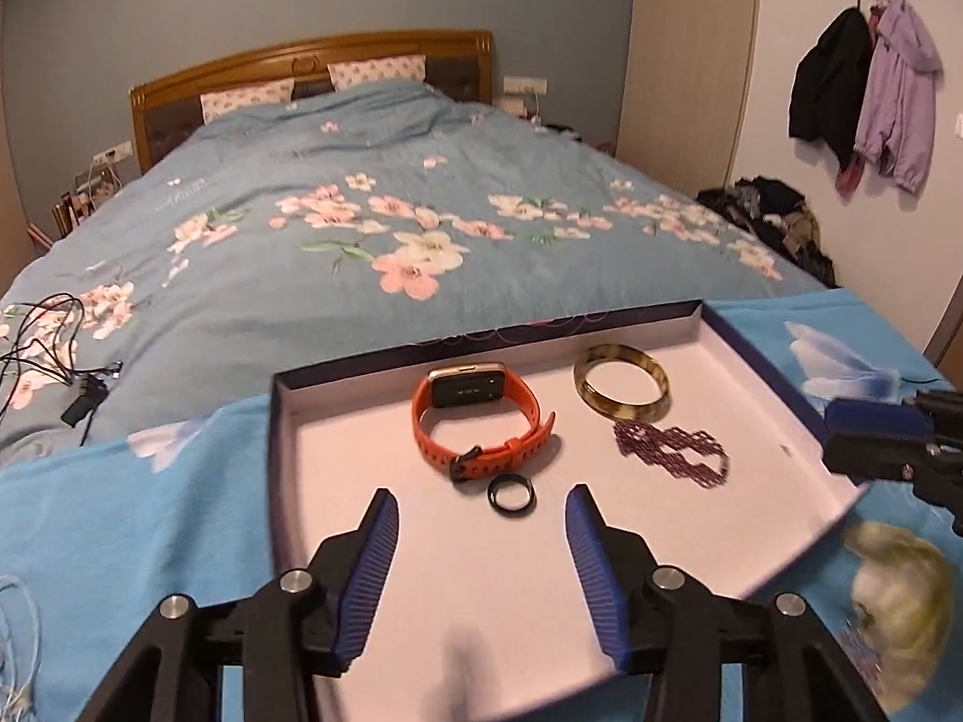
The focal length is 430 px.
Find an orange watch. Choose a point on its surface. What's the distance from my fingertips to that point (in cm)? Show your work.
Where the fingertips would meet: at (480, 500), depth ≈ 13.1 cm
Orange watch: at (477, 383), depth ≈ 23.4 cm
Ahead = object depth − fingertip depth = 23.4 − 13.1 = 10.3 cm
Right of the fingertips ≈ -0.1 cm
Down from the fingertips ≈ -3.7 cm
Total distance = √(ahead² + right² + down²) = √(10.3² + (-0.1)² + (-3.7)²) = 10.9 cm
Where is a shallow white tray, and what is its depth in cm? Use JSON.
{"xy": [481, 633], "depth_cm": 15.4}
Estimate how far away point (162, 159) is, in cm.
141.6
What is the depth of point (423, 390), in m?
0.224
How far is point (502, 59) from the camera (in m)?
1.769
